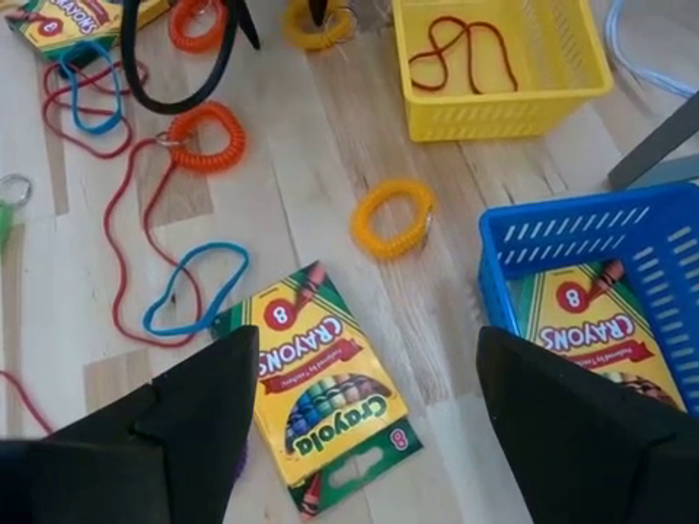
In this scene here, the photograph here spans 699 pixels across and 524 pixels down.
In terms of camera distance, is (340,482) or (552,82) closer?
(340,482)

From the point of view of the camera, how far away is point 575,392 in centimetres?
7.3

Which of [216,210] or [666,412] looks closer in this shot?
[666,412]

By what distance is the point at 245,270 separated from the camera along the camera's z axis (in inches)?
11.07

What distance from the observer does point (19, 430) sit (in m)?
0.244

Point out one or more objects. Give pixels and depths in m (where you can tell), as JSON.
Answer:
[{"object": "red rubber band", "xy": [469, 67]}, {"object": "orange coil ring", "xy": [207, 134]}, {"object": "crayon box", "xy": [326, 386], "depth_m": 0.246}]

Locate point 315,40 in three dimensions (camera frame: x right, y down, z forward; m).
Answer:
(-0.025, -0.161, 0.341)

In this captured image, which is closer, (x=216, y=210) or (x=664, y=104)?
(x=216, y=210)

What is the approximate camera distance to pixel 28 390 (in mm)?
252

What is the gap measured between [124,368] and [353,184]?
175 mm

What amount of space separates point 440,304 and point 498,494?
0.102 metres

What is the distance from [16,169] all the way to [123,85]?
93mm

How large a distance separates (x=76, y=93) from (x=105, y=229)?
110 mm

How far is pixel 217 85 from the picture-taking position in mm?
331

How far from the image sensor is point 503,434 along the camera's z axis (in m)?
0.095

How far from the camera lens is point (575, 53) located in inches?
11.54

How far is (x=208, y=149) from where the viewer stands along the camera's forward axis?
31.2 cm

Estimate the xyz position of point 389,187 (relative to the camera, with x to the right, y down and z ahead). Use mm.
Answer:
(24, -47, 297)
